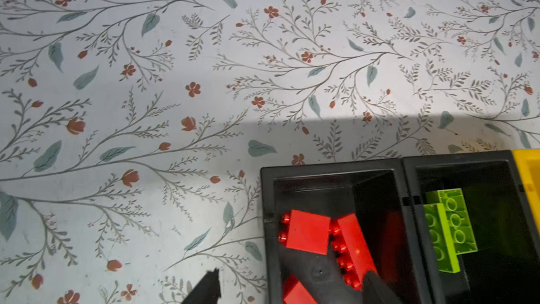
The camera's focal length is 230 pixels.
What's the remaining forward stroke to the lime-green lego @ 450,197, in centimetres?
14.9 centimetres forward.
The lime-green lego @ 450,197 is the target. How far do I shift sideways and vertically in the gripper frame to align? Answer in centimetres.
The gripper should go 18.7 centimetres to the right and 6.9 centimetres down.
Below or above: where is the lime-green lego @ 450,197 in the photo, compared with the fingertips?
In the photo, the lime-green lego @ 450,197 is above the fingertips.
